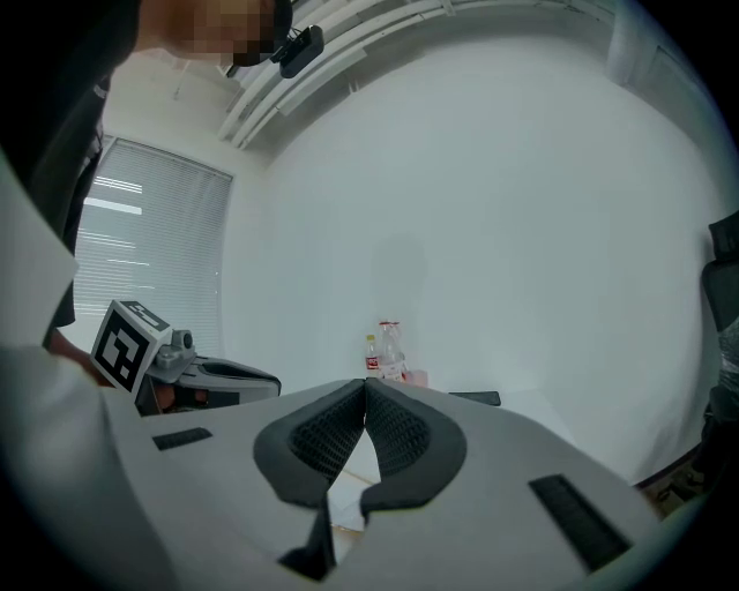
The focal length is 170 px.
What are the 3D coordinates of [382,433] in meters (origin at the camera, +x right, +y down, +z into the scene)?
(0.008, 0.073, 0.076)

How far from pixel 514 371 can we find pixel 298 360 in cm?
96.3

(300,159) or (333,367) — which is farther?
(300,159)

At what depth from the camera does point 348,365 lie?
0.719 metres

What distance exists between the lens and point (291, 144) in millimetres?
1197

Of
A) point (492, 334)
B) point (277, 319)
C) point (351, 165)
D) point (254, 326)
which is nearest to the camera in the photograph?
point (492, 334)

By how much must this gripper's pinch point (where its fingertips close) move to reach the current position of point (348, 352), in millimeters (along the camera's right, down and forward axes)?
(-78, 203, 617)

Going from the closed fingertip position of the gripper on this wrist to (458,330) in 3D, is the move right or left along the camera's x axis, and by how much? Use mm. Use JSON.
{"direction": "right", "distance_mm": 301}

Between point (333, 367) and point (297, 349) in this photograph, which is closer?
point (333, 367)

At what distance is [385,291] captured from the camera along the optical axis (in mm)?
658

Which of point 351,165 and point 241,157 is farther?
point 241,157

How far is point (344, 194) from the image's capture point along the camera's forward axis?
0.806m

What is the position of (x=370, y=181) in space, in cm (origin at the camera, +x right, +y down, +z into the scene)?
(1.0, -51.8, 73.1)

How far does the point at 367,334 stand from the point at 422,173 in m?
0.684

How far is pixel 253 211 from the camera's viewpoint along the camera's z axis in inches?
51.27

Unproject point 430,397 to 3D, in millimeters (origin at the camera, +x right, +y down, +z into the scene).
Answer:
(30, 51, 75)

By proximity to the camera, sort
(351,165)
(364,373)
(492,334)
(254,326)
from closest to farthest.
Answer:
(492,334)
(364,373)
(351,165)
(254,326)

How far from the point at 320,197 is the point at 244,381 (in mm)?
994

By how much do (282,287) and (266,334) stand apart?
36.1 cm

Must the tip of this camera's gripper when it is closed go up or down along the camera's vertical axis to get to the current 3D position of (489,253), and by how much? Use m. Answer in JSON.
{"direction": "up", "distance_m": 0.179}

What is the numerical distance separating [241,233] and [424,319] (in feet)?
4.893

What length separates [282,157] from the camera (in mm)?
1248

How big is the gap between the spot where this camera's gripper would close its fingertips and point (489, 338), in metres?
0.534

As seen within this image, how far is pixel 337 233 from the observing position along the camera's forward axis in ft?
2.639

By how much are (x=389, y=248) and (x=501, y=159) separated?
0.551 m

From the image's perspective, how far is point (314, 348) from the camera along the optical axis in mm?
828

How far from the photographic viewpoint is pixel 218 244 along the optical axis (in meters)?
1.078
